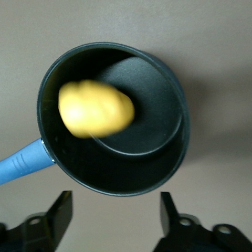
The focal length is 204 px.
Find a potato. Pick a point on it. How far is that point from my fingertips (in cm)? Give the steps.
Where the fingertips would meet: at (117, 200), depth ≈ 16.4 cm
Potato: at (96, 108), depth ≈ 22.6 cm
Forward = object depth - fingertip depth = 22.6 - 16.4 = 6.2 cm
Right of the fingertips ≈ -2.8 cm
Down from the fingertips ≈ -8.0 cm
Distance = sqrt(forward^2 + right^2 + down^2) = sqrt(6.2^2 + (-2.8)^2 + (-8.0)^2) = 10.5 cm
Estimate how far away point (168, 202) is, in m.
0.134
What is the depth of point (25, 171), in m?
0.324
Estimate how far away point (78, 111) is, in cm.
22.8
